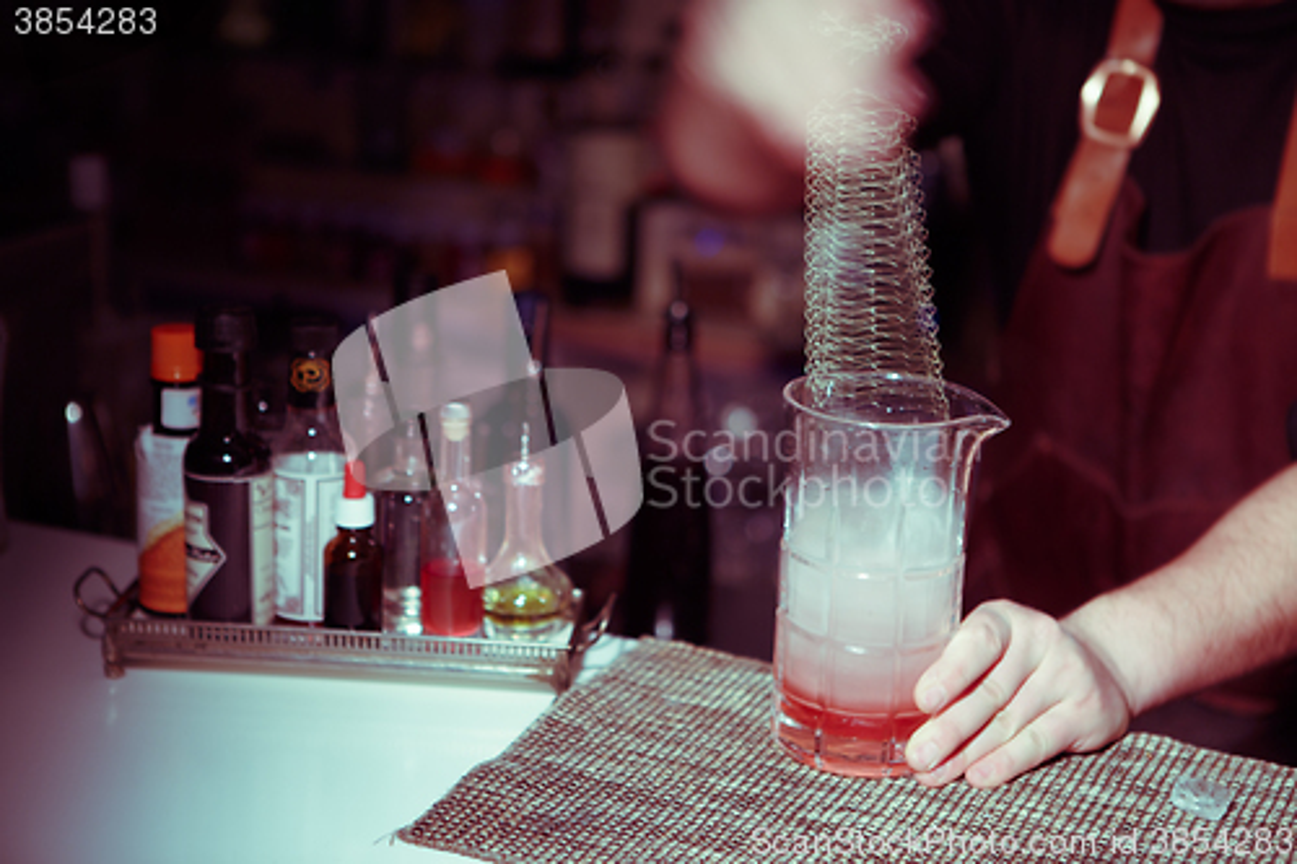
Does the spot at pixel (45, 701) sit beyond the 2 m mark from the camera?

no

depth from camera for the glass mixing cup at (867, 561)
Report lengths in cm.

77.0 cm

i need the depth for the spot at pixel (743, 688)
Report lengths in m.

0.867 m

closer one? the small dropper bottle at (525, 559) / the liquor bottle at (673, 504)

the small dropper bottle

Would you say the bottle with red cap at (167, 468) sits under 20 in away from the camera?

no

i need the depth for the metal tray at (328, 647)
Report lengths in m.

0.871 m

